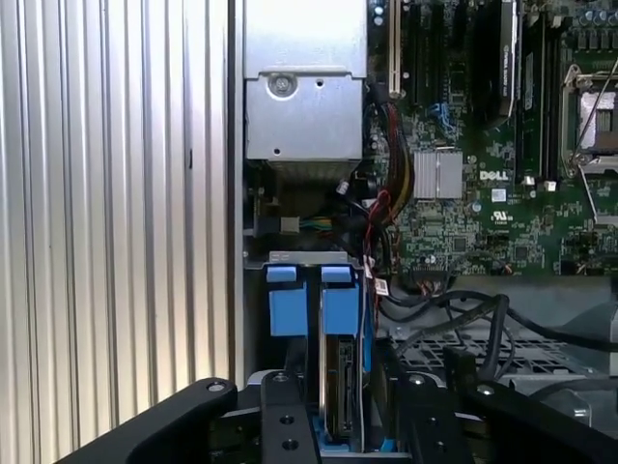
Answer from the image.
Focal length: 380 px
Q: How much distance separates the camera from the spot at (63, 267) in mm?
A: 366 millimeters
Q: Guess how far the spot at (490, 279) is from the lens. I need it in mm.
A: 364 millimeters
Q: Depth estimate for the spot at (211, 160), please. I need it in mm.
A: 366 millimeters
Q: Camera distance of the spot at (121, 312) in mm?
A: 369 millimeters
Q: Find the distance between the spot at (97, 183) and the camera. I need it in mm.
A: 363 millimeters
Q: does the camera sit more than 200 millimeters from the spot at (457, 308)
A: yes
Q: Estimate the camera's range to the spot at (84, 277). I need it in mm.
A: 366 millimeters
